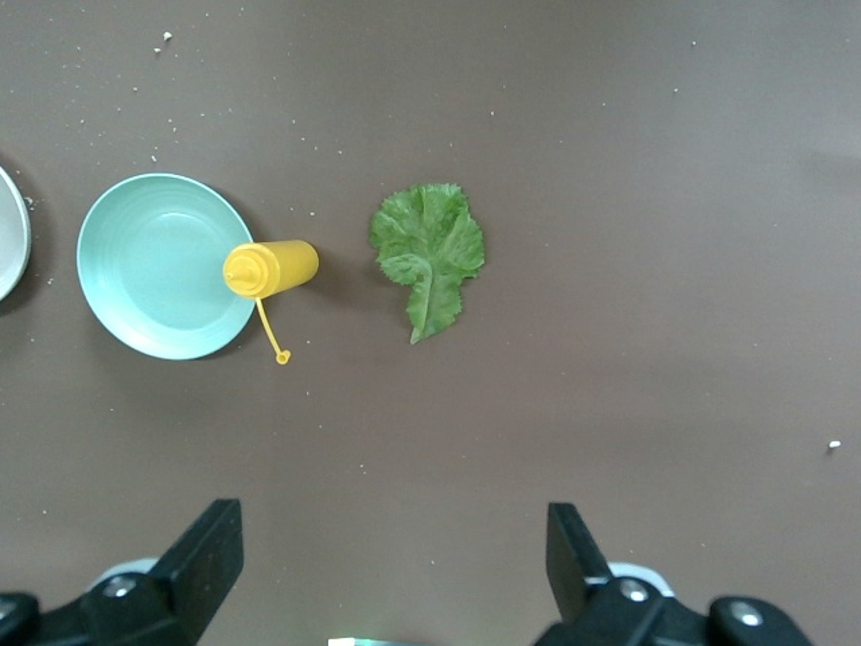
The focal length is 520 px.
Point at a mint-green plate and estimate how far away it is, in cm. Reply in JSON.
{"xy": [155, 263], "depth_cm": 57.1}
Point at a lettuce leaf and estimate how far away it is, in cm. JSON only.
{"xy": [429, 255], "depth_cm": 55.3}
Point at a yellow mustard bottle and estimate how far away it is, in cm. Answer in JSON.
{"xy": [269, 267], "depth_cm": 42.5}
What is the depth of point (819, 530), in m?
0.61
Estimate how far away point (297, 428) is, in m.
0.61
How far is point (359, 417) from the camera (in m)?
0.60
